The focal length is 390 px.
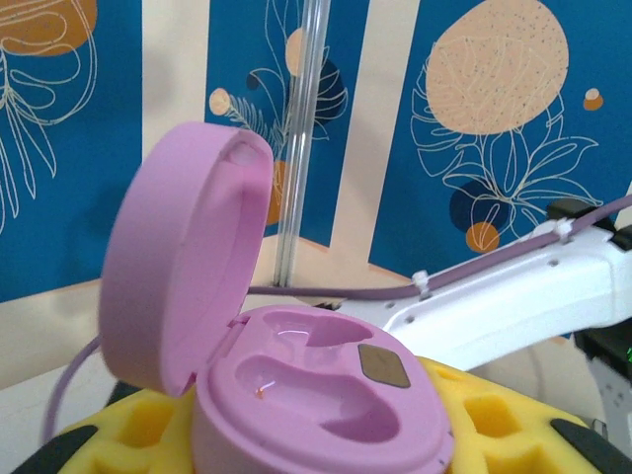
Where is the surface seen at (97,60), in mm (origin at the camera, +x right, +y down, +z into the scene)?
(-317, -254, 556)

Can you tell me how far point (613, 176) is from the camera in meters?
0.613

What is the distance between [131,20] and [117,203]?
28.3 cm

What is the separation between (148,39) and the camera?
1.986 ft

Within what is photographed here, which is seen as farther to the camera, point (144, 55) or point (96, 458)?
point (144, 55)

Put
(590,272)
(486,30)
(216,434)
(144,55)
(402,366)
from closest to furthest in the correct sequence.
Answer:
1. (216,434)
2. (402,366)
3. (590,272)
4. (144,55)
5. (486,30)

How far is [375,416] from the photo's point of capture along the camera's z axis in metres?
0.060

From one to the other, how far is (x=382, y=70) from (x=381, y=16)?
10.7cm

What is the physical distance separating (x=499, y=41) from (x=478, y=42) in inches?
1.39

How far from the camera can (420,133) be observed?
2.587 feet

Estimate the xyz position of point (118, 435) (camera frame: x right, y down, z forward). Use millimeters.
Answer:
(-32, 32, 61)

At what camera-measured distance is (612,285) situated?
0.223 meters

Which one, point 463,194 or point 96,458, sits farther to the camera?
point 463,194

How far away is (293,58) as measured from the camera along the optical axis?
2.876 ft

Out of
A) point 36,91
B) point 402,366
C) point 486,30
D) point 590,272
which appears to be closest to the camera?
point 402,366

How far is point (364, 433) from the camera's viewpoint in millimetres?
60

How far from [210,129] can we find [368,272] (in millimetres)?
872

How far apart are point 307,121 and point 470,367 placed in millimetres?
789

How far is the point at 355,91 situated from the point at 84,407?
2.514 ft

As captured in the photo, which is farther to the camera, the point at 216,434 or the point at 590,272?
the point at 590,272

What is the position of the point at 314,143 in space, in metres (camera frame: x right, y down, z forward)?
(-0.005, -0.225, 0.942)

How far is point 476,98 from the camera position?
2.351 ft

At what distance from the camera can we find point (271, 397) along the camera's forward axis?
0.063m
